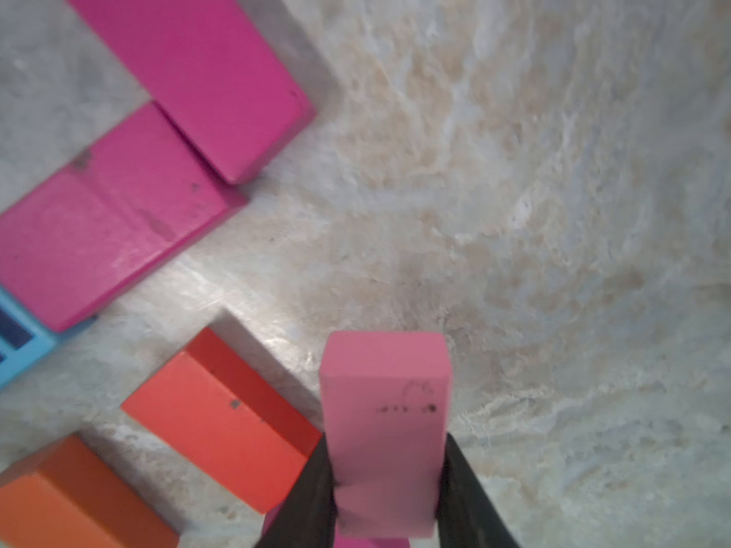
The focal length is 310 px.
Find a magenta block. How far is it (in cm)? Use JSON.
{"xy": [391, 381], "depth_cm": 6.6}
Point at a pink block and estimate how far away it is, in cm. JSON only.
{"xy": [135, 198], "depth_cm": 7.8}
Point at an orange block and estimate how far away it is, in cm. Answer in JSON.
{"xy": [206, 404], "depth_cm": 9.5}
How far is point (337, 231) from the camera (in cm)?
9.9
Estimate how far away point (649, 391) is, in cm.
13.4
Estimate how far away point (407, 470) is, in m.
0.078
